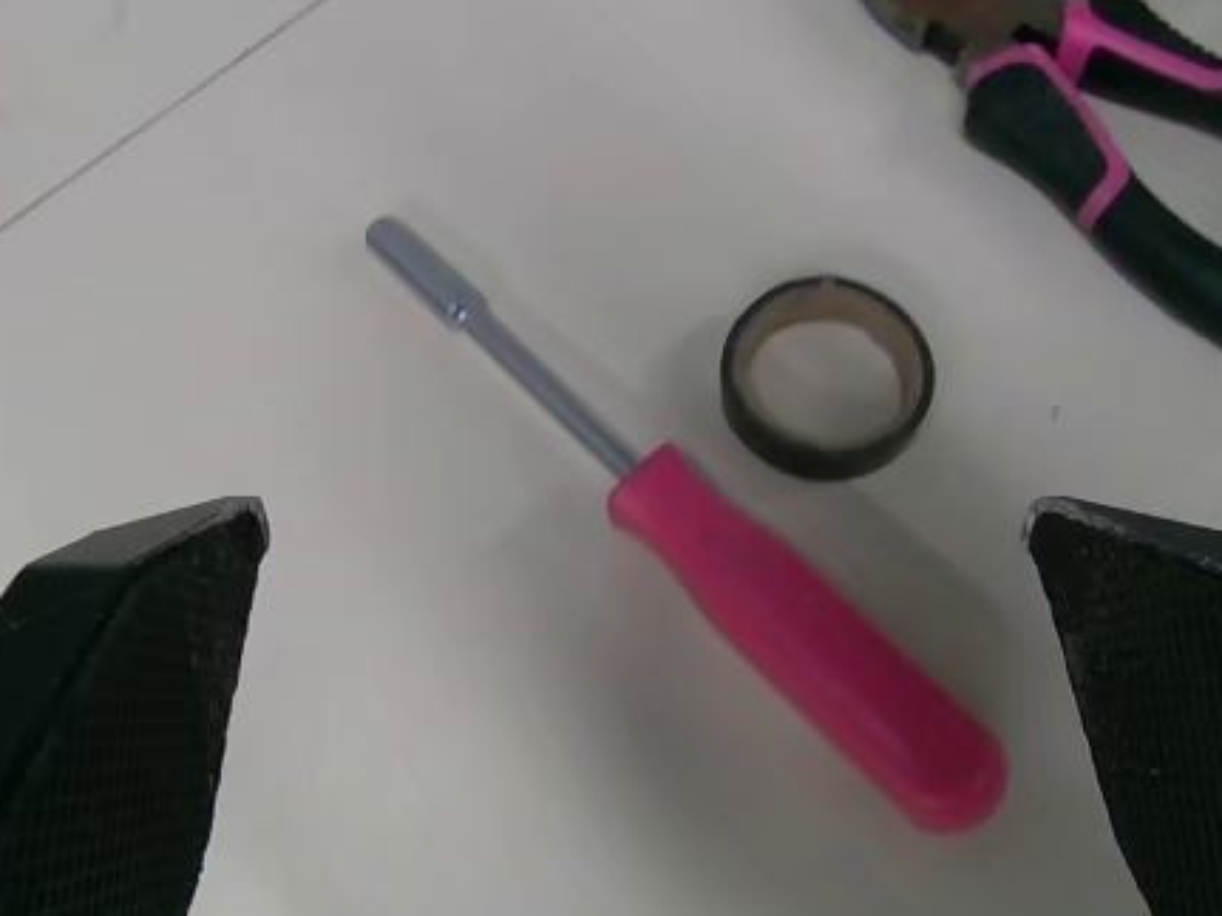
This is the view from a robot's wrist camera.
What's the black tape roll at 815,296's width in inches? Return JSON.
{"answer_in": 1.6}

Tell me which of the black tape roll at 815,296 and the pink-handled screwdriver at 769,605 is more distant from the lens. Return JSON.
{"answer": "black tape roll"}

